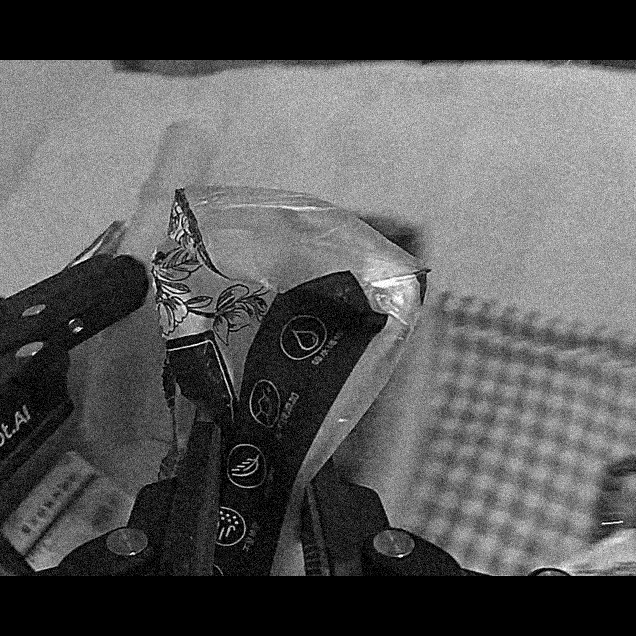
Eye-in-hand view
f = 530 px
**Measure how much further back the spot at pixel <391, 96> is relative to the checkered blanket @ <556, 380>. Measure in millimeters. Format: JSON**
{"answer_mm": 222}

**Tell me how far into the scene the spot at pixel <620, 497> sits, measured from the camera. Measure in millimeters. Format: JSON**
{"answer_mm": 301}

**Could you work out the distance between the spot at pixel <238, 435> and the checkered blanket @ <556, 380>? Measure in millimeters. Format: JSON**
{"answer_mm": 326}

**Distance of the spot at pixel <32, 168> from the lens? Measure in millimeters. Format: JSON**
{"answer_mm": 767}

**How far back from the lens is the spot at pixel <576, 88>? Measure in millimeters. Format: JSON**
{"answer_mm": 504}

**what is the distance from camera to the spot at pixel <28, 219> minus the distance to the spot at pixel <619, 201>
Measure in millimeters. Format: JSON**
{"answer_mm": 259}

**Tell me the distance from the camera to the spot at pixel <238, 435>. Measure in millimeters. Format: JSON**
{"answer_mm": 106}

